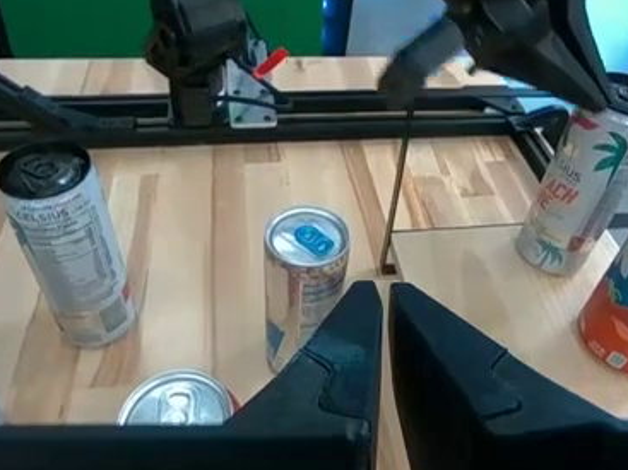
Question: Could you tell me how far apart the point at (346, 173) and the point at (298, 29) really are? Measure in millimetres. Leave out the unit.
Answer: 1093

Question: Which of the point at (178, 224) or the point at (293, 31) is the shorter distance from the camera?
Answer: point at (178, 224)

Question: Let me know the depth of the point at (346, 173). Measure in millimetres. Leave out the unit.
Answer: 591

